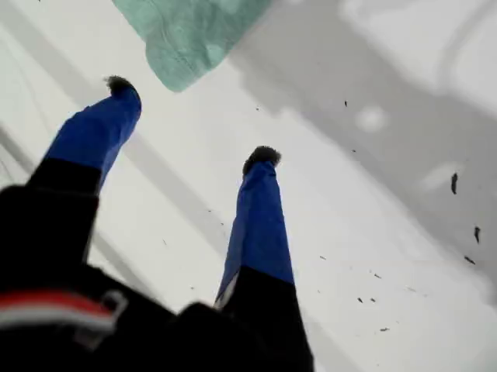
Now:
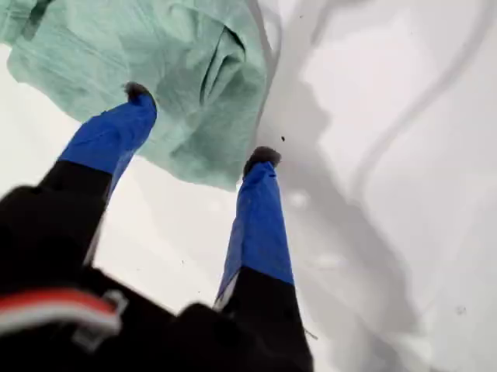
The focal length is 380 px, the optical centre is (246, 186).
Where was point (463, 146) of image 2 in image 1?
out of view
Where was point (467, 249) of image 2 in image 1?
out of view
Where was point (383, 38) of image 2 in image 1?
out of view
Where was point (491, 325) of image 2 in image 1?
out of view
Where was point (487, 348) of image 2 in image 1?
out of view
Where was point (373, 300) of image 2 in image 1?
out of view
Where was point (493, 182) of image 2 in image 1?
out of view
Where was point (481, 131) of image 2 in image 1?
out of view
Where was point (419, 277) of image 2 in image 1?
out of view
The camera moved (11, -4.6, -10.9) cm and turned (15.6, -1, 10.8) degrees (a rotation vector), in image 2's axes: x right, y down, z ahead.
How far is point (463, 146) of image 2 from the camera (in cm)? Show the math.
In image 1: out of view, so can't triangulate
Depth ≈ 19.5 cm
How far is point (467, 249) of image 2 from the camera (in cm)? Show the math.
In image 1: out of view, so can't triangulate
Depth ≈ 21.6 cm
